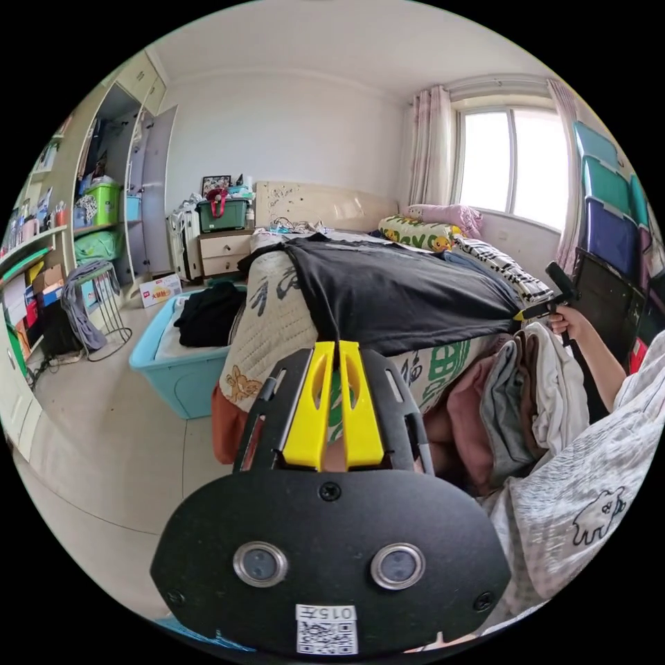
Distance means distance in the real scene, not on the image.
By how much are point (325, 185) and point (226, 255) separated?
2293mm

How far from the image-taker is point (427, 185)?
2.793 m

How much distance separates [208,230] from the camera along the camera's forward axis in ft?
7.944

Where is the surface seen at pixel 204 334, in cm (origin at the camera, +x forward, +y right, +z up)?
(79.1, -60.7, 2.3)

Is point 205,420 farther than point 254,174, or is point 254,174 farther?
point 254,174

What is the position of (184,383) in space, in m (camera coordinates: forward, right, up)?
(0.726, -0.687, -0.203)

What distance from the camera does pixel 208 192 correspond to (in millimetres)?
2199

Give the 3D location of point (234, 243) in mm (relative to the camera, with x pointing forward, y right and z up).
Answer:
(2416, -1447, 1386)

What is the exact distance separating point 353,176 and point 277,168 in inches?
59.39

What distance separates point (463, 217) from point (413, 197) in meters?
1.507

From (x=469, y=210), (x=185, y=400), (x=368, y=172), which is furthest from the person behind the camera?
(x=368, y=172)

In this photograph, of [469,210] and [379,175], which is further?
[379,175]

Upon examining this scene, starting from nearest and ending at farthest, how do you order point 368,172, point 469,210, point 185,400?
point 185,400, point 469,210, point 368,172

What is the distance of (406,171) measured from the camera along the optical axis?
3052 millimetres

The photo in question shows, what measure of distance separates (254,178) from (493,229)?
13.383 feet

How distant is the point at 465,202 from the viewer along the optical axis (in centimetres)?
257.5

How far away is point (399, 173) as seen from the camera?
3.240 m

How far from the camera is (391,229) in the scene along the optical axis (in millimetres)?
2911

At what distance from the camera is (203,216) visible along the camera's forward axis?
7.437ft

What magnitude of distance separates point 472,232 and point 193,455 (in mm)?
3863

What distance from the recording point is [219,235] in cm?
232.6

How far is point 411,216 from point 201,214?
3.456 metres
